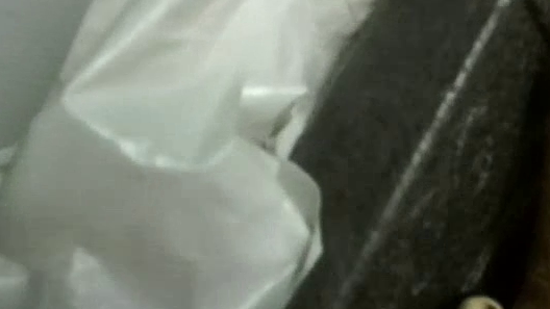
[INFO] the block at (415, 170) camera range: 5.3 in
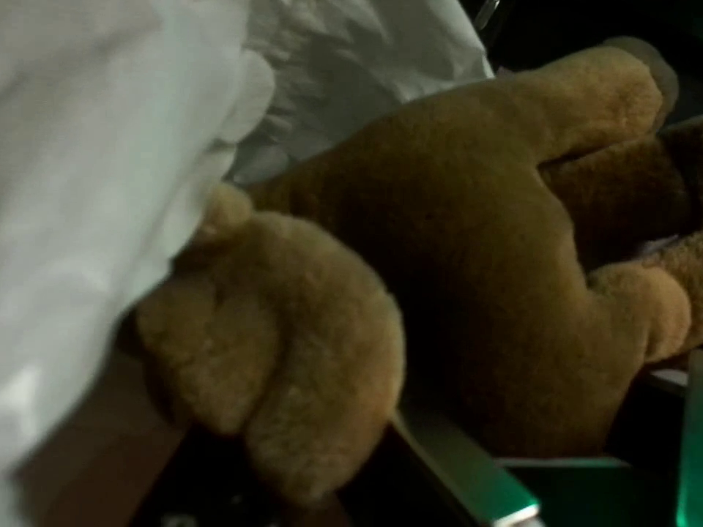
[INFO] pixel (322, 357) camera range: 3.4 in
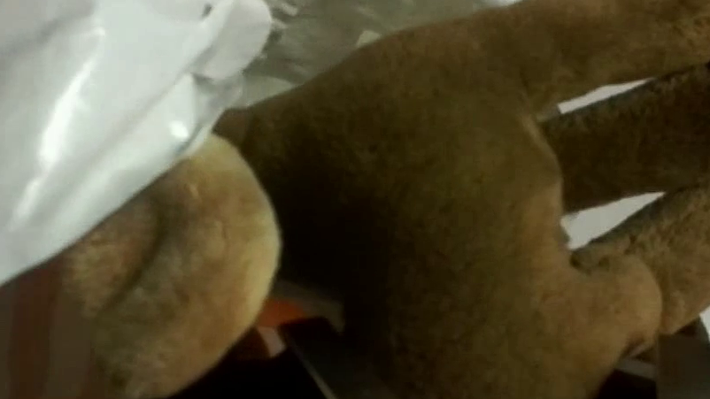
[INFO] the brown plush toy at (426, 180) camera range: 4.2 in
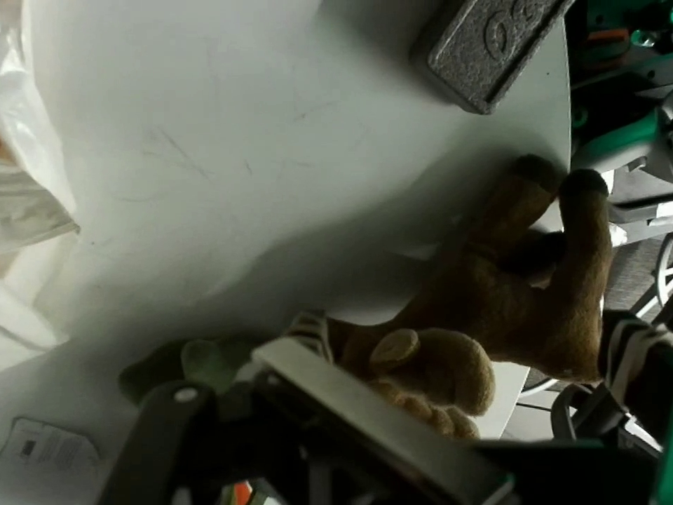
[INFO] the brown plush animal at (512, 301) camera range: 11.0 in
